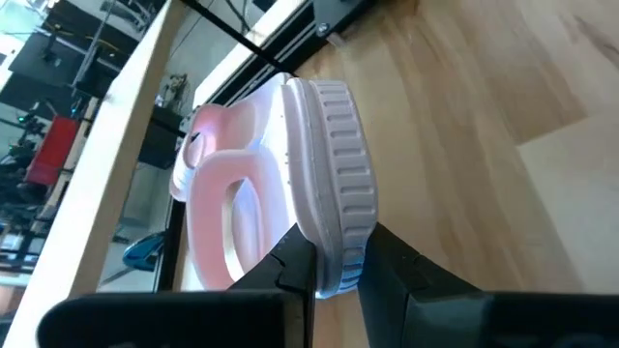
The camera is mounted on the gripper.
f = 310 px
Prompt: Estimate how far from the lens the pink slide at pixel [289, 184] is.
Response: 92 mm

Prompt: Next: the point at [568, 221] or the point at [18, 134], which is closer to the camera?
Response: the point at [568, 221]

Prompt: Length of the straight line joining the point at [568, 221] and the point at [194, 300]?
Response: 165 mm

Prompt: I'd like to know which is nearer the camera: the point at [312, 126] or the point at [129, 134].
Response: the point at [312, 126]

